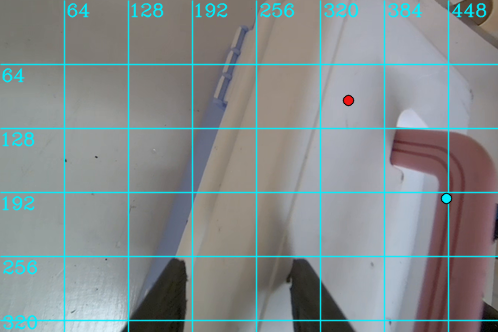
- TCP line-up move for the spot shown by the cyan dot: 3.2 in to the right, 0.8 in up.
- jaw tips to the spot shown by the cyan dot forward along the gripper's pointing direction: 0.6 in.
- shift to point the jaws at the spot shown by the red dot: 2.0 in to the right, 1.9 in up.
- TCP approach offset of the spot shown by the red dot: 1.7 in.
